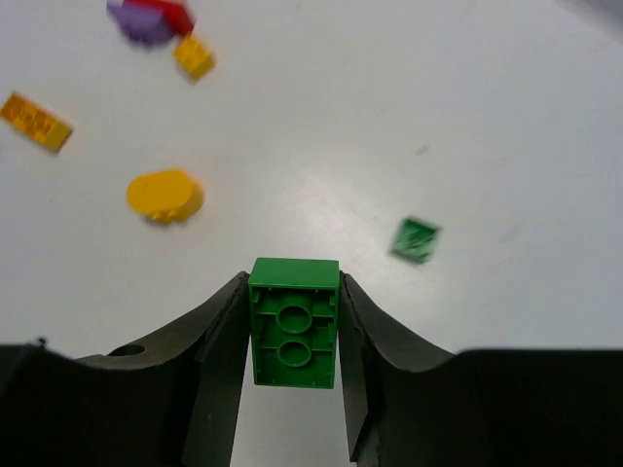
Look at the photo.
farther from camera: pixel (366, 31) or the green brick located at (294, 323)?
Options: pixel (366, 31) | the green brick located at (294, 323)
pixel (366, 31)

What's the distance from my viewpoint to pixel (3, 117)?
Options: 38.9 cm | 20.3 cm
38.9 cm

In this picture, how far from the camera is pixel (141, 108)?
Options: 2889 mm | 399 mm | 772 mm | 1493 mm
399 mm

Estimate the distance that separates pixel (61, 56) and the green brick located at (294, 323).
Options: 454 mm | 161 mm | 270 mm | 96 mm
454 mm

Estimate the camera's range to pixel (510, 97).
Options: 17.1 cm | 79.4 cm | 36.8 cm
36.8 cm

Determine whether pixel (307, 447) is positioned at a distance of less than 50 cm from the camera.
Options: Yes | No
Yes

